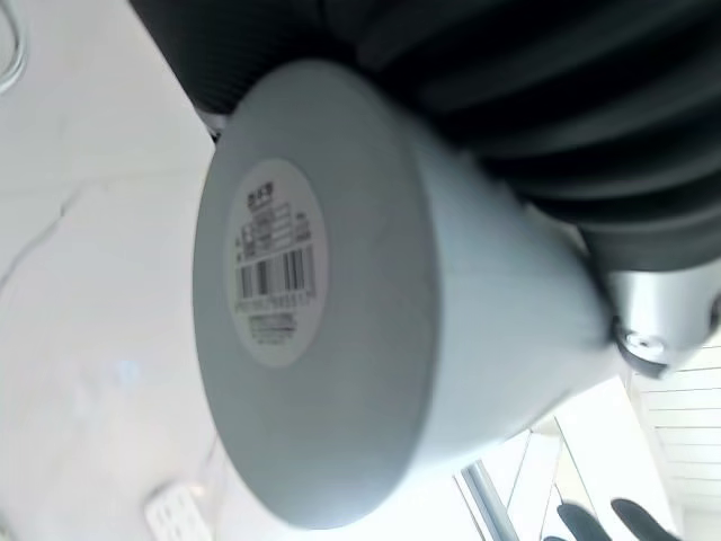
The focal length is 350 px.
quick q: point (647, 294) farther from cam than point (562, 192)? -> yes
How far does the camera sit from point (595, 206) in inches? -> roughly 2.6 inches
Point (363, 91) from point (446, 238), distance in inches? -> roughly 1.1 inches
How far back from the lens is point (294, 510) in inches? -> roughly 2.7 inches
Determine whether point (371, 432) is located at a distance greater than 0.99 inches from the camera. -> yes
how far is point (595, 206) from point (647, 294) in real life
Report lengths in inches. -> roughly 1.4 inches
